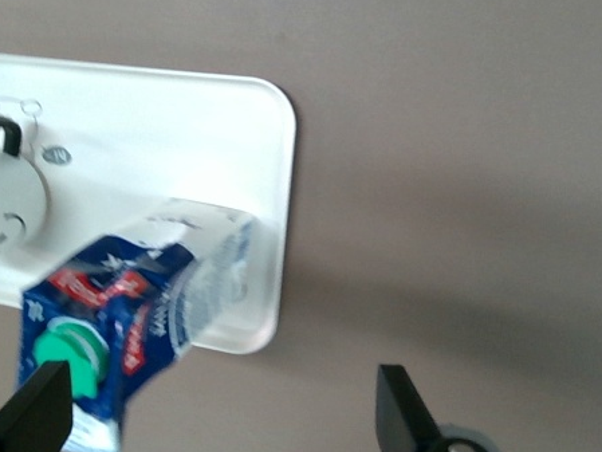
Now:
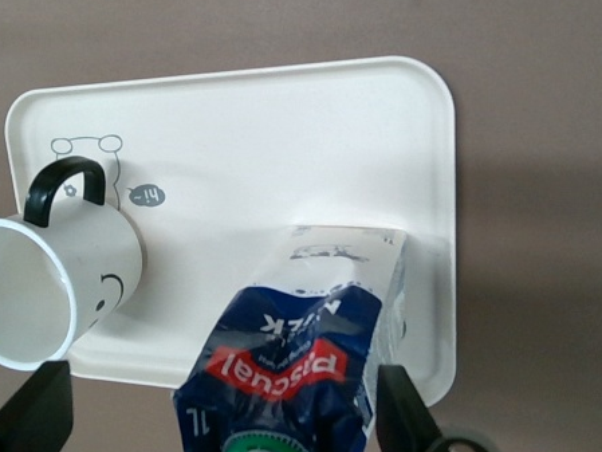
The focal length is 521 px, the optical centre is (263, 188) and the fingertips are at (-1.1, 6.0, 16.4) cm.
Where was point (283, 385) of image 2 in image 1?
[101, 298]
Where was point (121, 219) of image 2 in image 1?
[32, 171]
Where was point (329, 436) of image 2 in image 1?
[113, 326]
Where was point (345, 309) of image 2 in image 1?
[163, 257]
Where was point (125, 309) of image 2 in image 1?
[27, 247]
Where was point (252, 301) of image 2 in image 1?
[104, 244]
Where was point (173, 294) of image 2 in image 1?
[67, 240]
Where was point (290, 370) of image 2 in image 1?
[106, 288]
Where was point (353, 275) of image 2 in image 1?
[181, 237]
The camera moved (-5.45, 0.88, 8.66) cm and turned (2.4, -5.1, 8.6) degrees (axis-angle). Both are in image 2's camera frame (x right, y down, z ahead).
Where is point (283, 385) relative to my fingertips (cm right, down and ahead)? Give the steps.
Same point in image 1: (101, 298)
Lens distortion: small
With the camera's turn undone = (101, 298) rotated by (-2.4, 5.1, -8.6) degrees = (169, 338)
Disparity in x = 169 - 283 = -114 px
Pixels from centre = 169 - 263 = -94 px
Depth = (focal length * move right - pixels from centre * move ahead) / disparity = (521 * (-5.45) - (-94) * 8.66) / (-114) = (-2839.45 - (-814.04)) / (-114) = -2025.41 / (-114) = 17.8 cm
Right of the camera = (x - centre x) * depth / focal length = (283 - 263) * 17.8 / 521 = 0.7 cm
Down from the camera = (y - centre y) * depth / focal length = (385 - 188) * 17.8 / 521 = 6.7 cm
Offset = (right, down, depth) - fingertips = (0.7, 6.7, 17.8) - (-1.1, 6.0, 16.4) = (1.8, 0.7, 1.4) cm
Between the fingers? maybe
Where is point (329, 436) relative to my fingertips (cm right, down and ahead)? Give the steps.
Same point in image 1: (113, 326)
Lens distortion: small
With the camera's turn undone = (113, 326) rotated by (-2.4, 5.1, -8.6) degrees = (184, 364)
Disparity in x = 184 - 329 = -145 px
Pixels from centre = 184 - 263 = -79 px
Depth = (focal length * move right - pixels from centre * move ahead) / disparity = (521 * (-5.45) - (-79) * 8.66) / (-145) = (-2839.45 - (-684.14)) / (-145) = -2155.31 / (-145) = 14.9 cm
Right of the camera = (x - centre x) * depth / focal length = (329 - 263) * 14.9 / 521 = 1.9 cm
Down from the camera = (y - centre y) * depth / focal length = (436 - 188) * 14.9 / 521 = 7.1 cm
Offset = (right, down, depth) - fingertips = (1.9, 7.1, 14.9) - (-1.1, 6.0, 16.4) = (3.0, 1.1, -1.5) cm
Between the fingers? maybe
